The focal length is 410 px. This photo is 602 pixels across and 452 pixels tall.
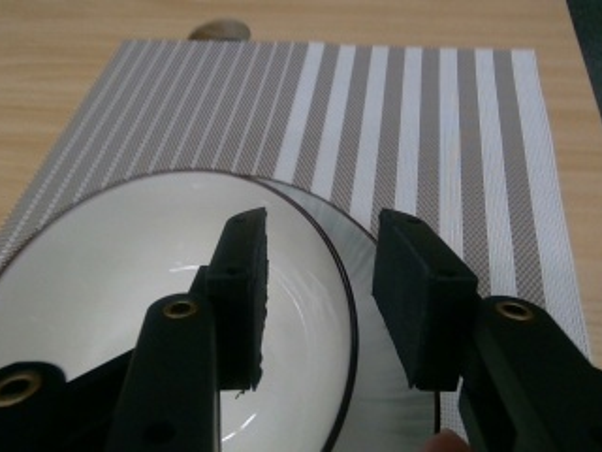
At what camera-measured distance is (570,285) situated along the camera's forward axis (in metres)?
0.19

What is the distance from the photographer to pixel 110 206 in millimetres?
141

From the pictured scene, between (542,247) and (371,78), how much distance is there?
147mm

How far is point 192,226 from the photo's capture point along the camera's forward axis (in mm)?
151

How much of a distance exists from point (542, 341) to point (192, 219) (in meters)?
0.12

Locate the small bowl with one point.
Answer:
(117, 283)

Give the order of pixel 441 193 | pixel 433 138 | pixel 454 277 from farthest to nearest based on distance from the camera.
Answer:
pixel 433 138
pixel 441 193
pixel 454 277

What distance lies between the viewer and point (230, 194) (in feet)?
0.46

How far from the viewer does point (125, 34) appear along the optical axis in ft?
1.06

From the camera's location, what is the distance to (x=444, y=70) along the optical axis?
27.0 centimetres

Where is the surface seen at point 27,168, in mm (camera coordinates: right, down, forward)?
(-174, -37, 250)

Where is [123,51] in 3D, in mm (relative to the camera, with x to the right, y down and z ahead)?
(-138, -135, 310)

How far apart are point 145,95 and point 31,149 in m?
0.08

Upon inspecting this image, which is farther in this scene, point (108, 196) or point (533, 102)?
point (533, 102)

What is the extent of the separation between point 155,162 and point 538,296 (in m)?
0.21

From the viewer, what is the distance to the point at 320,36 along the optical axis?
30.0cm

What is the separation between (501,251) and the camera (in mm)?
199

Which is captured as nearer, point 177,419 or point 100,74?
point 177,419
